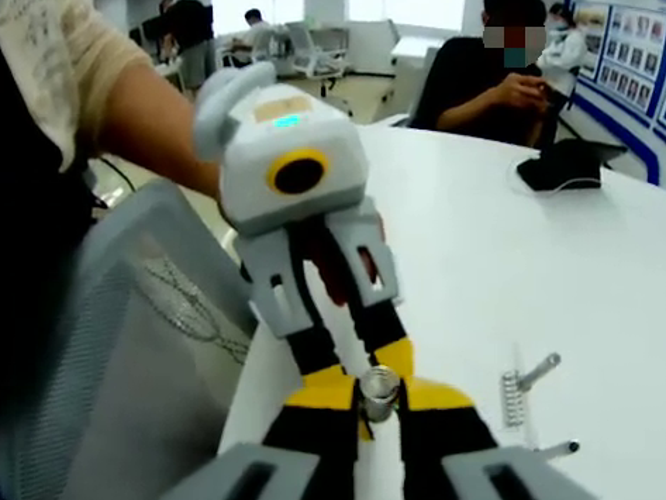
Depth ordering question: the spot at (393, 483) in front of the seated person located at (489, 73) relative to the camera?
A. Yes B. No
A
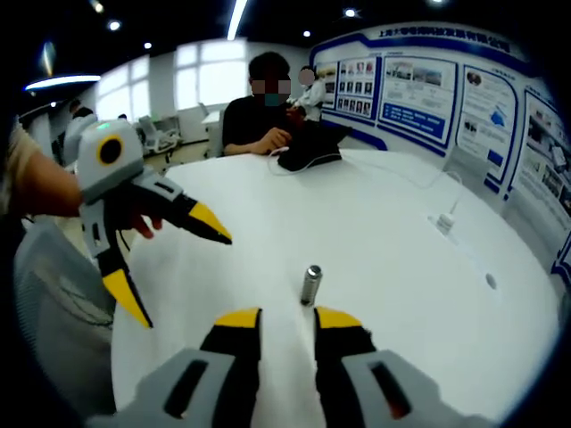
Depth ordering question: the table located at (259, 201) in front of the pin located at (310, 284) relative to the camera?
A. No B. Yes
A
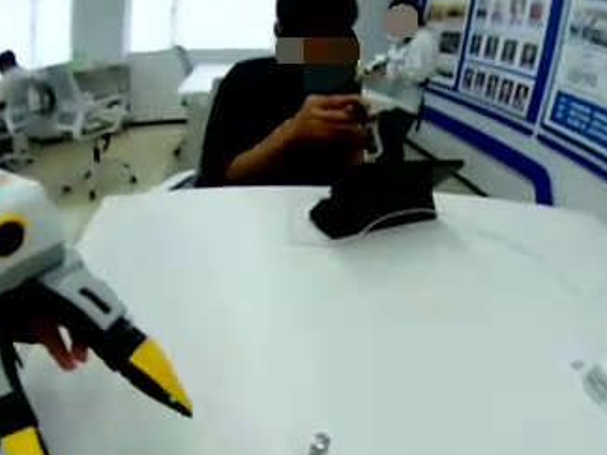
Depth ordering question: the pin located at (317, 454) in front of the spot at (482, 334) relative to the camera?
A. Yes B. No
A
